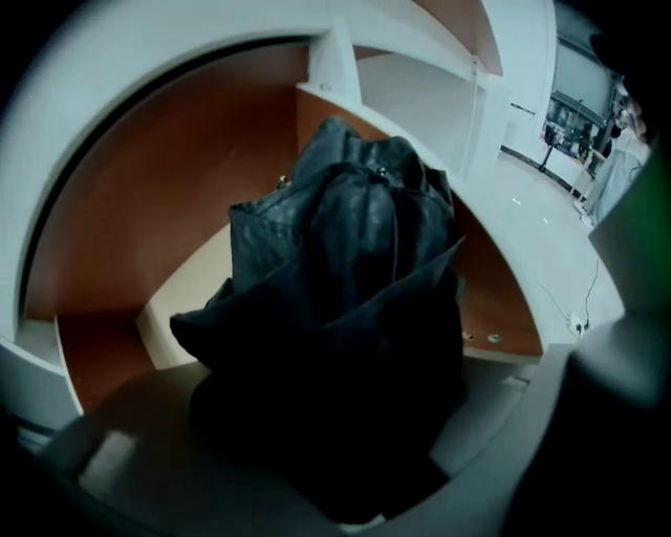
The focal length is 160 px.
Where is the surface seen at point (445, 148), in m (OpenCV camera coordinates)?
(0.359, -0.381, 0.376)

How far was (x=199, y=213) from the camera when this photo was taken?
12.4 centimetres

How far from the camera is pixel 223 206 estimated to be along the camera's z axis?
139 mm

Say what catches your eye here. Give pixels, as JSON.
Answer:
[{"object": "black folded umbrella", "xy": [345, 262]}, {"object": "open drawer", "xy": [157, 209]}]

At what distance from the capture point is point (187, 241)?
129 mm

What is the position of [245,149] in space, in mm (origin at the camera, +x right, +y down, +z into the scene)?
(-81, -108, 115)

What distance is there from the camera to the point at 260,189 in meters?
0.157

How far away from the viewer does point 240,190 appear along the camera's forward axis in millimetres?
142

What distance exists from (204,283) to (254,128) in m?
0.150

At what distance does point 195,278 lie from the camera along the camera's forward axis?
0.128 metres

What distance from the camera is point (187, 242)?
0.425ft

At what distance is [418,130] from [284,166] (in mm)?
520

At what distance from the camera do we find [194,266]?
0.131 metres
